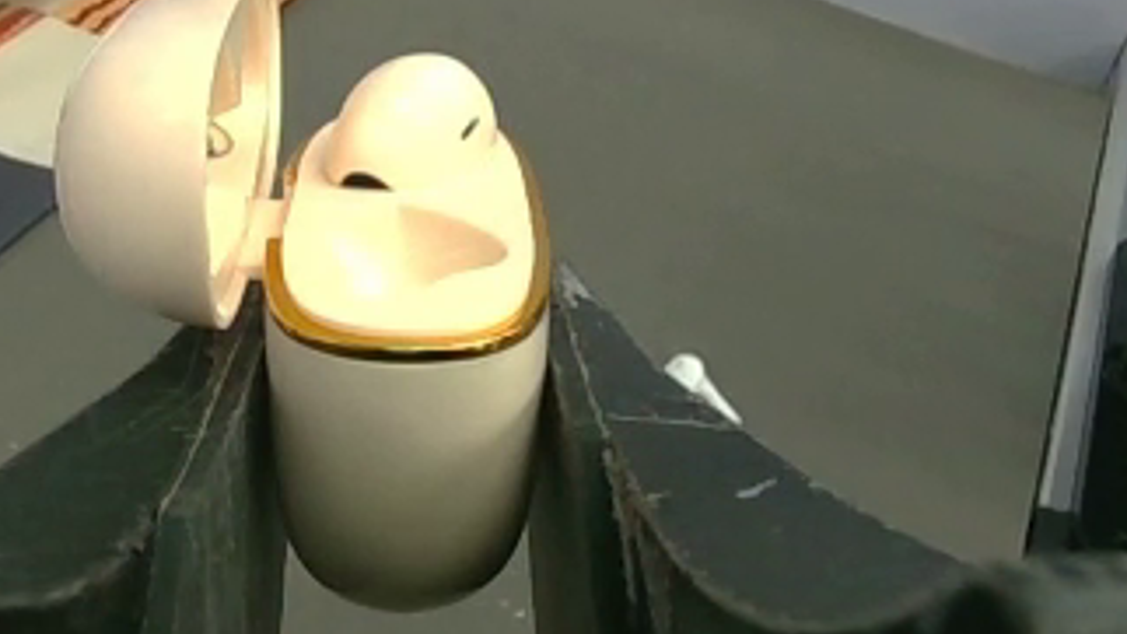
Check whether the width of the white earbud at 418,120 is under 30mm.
yes
